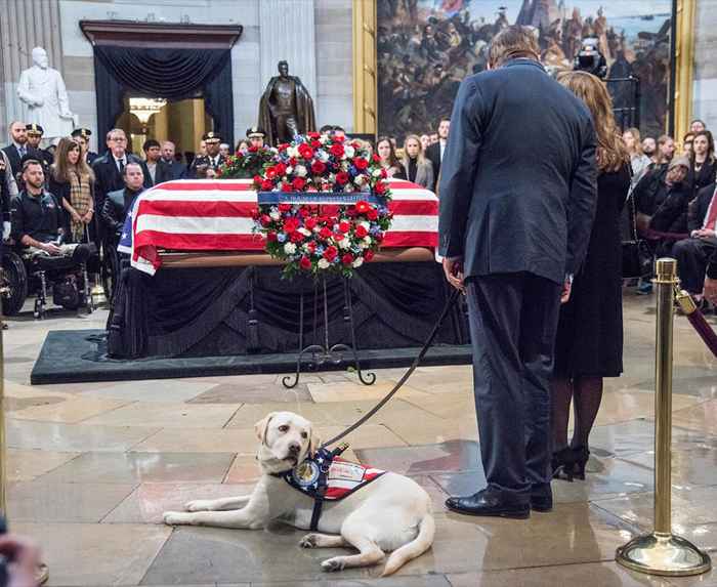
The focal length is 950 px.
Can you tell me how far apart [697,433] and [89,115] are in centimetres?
1466

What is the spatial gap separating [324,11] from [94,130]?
5014 millimetres

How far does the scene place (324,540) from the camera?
141 inches

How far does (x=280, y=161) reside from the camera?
281 inches

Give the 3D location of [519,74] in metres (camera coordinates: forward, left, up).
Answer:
(3.90, -0.66, 0.90)

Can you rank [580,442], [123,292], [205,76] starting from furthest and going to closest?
[205,76]
[123,292]
[580,442]

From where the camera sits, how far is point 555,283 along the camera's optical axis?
3941 mm

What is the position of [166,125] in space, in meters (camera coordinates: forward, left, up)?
(25.59, 5.19, 4.54)

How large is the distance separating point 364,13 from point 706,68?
708 cm

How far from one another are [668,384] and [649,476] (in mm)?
1270

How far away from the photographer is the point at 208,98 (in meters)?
18.2

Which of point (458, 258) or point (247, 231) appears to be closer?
point (458, 258)

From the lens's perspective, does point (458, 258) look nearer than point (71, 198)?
Yes

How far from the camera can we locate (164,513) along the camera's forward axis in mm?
3951

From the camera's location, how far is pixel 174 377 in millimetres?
7359

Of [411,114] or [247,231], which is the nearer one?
[247,231]

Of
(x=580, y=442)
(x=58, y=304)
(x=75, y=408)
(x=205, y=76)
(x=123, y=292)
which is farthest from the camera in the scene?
(x=205, y=76)

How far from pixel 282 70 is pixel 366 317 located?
591 cm

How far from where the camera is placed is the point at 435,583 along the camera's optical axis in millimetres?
3271

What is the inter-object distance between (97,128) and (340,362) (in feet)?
38.3

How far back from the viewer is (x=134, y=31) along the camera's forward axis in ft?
57.5

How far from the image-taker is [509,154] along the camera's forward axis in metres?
3.84

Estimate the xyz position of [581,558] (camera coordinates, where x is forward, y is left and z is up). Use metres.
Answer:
(3.52, -0.83, -0.98)
